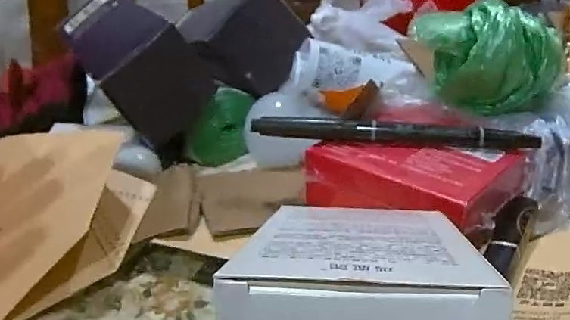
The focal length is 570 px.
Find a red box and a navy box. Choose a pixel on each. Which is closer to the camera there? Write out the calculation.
Red box: pixel (466, 185), depth ≈ 24.5 cm
Navy box: pixel (134, 52), depth ≈ 29.6 cm
Compare the depths: 24.5 < 29.6
Answer: red box
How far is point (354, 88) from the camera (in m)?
0.337
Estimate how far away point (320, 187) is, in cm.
28.0
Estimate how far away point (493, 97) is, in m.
0.295
